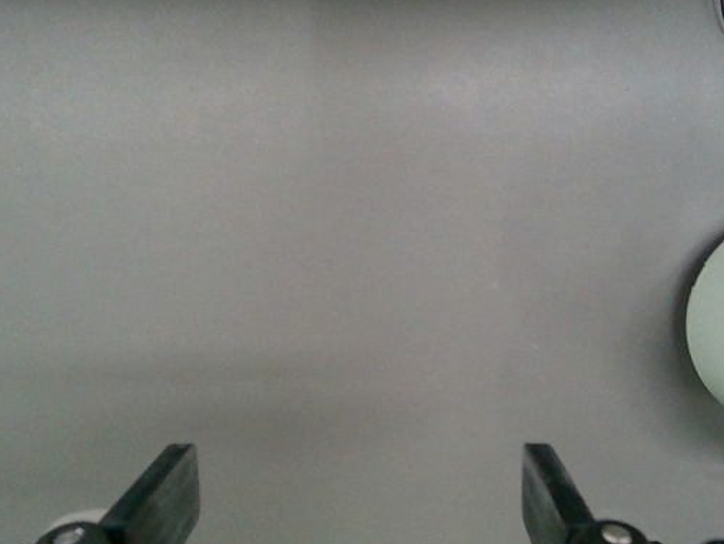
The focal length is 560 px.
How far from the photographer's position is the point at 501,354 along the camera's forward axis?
24.76 inches

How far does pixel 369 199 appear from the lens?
2.006 feet

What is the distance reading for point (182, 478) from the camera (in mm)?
145

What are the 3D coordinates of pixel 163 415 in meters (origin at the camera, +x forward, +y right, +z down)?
(0.668, -0.235, 0.171)

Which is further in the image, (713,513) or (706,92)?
(713,513)

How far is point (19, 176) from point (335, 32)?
1.278ft

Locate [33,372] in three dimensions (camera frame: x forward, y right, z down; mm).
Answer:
(670, -389, 120)

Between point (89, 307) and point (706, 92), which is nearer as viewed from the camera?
point (706, 92)

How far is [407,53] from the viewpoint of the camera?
585mm

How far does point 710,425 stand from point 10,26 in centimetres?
90.3

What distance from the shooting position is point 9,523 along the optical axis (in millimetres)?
703

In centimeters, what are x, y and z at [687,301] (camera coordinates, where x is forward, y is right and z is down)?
(60.5, 36.6, 3.3)

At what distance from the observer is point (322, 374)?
2.120ft

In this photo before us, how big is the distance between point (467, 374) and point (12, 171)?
1.850 feet

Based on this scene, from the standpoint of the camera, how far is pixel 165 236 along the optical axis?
2.079 feet

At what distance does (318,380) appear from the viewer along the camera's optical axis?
648mm

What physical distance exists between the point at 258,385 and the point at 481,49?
17.74 inches

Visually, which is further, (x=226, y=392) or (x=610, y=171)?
(x=226, y=392)

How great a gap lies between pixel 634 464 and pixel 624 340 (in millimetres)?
153

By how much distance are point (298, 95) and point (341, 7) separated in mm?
101

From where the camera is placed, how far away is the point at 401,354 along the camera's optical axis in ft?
2.088
